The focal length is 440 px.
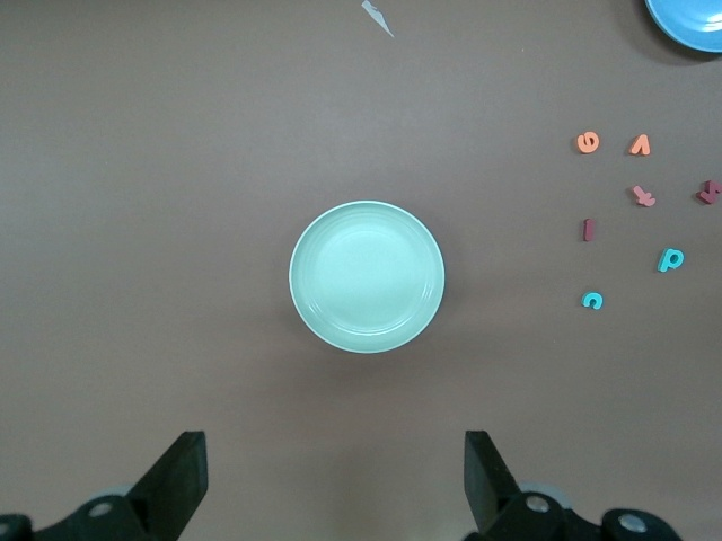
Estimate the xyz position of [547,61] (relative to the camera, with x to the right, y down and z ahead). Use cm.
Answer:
(22.4, -26.2, 53.1)

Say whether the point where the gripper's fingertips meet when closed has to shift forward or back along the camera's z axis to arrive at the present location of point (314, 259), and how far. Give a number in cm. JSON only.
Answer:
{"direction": "forward", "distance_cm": 40.5}

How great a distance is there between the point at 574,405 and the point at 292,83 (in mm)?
570

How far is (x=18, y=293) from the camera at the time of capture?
593mm

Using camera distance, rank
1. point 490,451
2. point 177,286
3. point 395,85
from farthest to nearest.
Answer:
point 177,286, point 395,85, point 490,451

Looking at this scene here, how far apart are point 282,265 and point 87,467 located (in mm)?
423

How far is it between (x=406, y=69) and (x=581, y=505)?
65.2 cm

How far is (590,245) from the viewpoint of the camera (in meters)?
0.567

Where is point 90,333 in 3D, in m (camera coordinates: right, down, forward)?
(-0.379, 0.080, 0.601)

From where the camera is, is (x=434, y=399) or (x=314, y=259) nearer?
(x=314, y=259)

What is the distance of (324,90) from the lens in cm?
54.1

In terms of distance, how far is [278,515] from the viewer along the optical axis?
25.29 inches

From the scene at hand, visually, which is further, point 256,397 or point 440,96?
point 256,397

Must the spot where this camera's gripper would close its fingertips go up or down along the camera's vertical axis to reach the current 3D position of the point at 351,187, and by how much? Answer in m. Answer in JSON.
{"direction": "up", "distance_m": 0.175}

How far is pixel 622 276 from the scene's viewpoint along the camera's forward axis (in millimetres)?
573

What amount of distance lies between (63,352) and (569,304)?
69.8 centimetres

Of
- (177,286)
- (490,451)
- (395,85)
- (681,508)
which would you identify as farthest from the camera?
(681,508)

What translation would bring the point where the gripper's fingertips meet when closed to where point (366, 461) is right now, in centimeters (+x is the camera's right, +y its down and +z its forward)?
(1.3, 20.5, 46.0)

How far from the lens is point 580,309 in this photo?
1.908ft

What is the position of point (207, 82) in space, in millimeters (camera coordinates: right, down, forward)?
(-197, -241, 542)

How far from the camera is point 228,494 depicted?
2.093ft

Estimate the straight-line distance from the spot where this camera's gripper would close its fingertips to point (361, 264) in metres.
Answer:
0.415

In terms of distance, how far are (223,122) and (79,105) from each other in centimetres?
18.5

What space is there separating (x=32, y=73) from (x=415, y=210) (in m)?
0.512

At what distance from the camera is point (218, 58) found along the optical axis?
537 millimetres

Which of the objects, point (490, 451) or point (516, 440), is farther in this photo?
point (516, 440)

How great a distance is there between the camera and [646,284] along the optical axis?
1.884 ft
